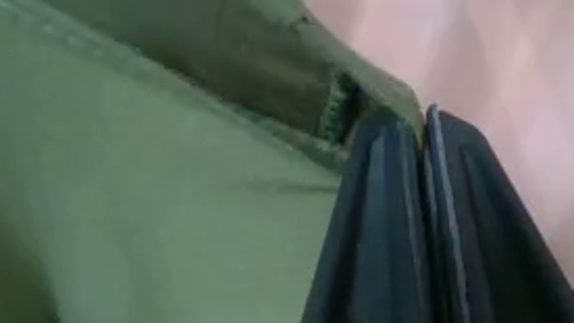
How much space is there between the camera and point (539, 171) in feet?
2.40

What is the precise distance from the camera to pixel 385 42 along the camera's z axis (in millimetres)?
725

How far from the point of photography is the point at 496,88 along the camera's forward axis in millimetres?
698

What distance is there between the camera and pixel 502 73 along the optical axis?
684mm

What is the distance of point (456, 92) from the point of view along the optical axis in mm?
723
